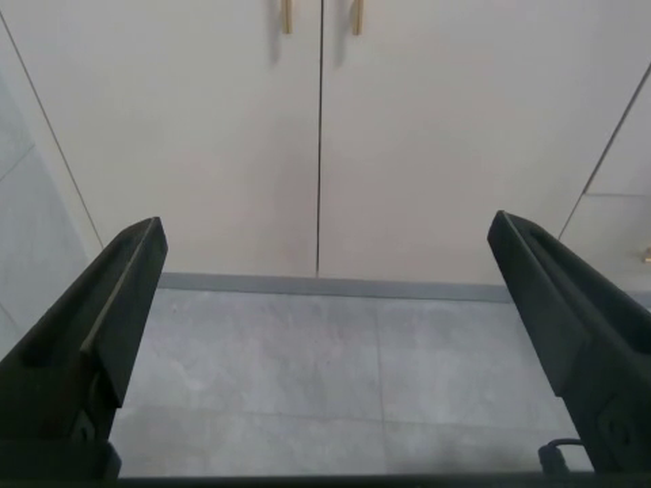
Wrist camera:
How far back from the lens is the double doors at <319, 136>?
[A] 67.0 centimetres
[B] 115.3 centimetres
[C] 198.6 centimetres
[A] 67.0 centimetres
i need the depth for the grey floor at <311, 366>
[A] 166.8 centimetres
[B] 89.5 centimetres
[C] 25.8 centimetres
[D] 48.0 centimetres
[B] 89.5 centimetres
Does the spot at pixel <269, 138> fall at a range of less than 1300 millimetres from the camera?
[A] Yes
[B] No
[A] Yes
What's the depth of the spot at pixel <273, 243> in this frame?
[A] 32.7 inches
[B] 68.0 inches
[A] 32.7 inches
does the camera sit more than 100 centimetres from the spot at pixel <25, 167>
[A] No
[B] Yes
[A] No
